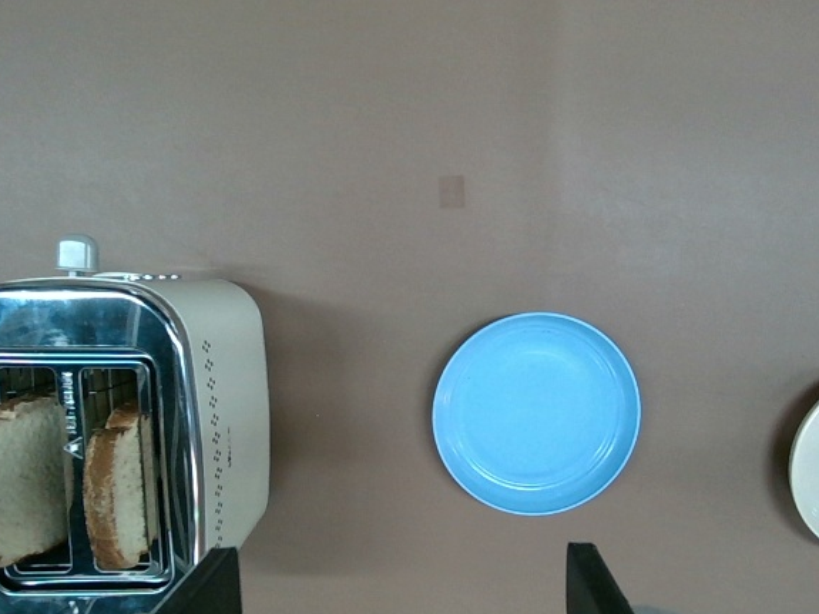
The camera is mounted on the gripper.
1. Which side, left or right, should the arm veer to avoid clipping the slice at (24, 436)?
right
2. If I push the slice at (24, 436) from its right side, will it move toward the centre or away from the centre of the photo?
away from the centre
